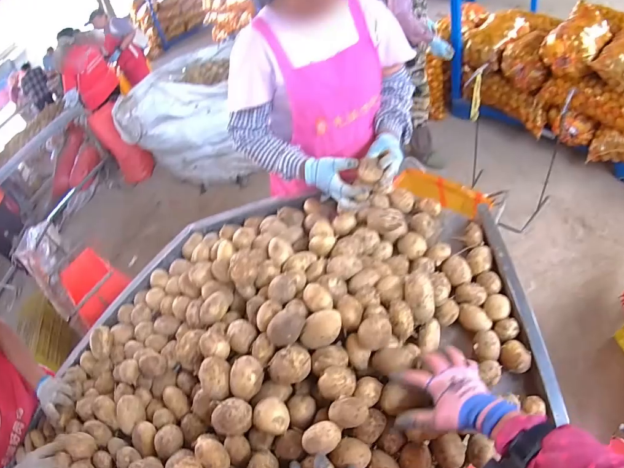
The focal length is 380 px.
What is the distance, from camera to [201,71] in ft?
7.694

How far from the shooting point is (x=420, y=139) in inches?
79.27

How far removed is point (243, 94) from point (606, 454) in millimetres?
885

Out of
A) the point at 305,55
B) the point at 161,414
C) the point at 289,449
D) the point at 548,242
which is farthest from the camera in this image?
the point at 548,242

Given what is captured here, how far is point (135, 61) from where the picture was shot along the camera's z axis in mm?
2868

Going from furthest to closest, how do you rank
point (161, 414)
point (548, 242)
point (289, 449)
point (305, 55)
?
point (548, 242) > point (305, 55) > point (161, 414) > point (289, 449)

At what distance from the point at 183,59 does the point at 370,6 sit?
2210mm

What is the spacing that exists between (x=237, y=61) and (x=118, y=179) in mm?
2884

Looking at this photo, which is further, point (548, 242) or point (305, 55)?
point (548, 242)

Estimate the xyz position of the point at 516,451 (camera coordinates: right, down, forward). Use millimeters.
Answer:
(229, 250, 335)

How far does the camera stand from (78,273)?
1236 mm

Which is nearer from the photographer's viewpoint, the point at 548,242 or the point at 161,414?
the point at 161,414

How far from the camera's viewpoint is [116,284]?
117.3 centimetres

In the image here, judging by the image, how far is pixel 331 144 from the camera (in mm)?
884

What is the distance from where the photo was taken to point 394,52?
812 millimetres

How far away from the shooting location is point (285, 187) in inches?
40.53

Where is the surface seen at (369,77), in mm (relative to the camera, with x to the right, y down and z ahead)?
(114, -362, 809)

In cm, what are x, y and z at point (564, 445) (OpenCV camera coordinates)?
(26.5, 22.4, 28.9)

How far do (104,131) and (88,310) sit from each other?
175.0cm

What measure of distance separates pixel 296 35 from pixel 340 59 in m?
0.114

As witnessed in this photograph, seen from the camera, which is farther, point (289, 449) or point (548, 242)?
point (548, 242)

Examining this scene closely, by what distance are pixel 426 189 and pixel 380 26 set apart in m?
0.512

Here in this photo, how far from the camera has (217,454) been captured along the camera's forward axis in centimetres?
48.8
